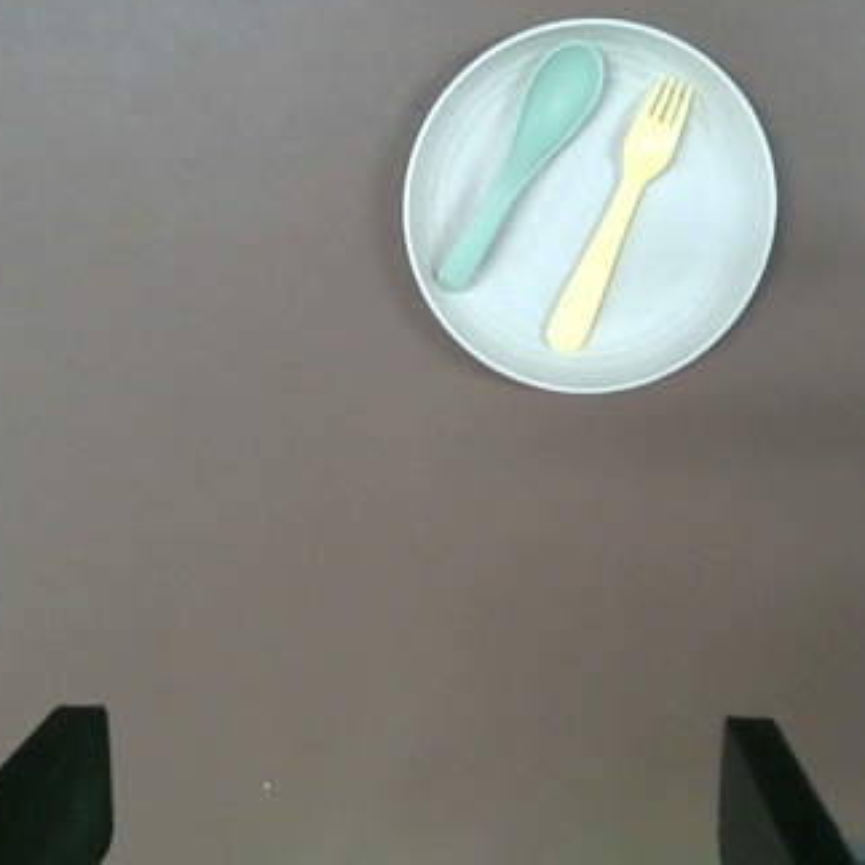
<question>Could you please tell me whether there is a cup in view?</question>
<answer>No, there is no cup in view.</answer>
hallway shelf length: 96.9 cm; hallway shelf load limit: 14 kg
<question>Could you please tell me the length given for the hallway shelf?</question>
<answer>96.9 cm</answer>
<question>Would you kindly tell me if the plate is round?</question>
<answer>Yes, the plate is round.</answer>
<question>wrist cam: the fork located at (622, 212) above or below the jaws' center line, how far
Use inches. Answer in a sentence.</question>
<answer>In the gripper frame, the vertical correction needed to align with the fork located at (622, 212) is 4.7in up.</answer>
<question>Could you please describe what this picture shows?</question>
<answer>A pale round plate holding a light green spoon and a yellow fork rests on a plain grayish-brown surface, with two dark gripper fingers at the bottom corners.</answer>
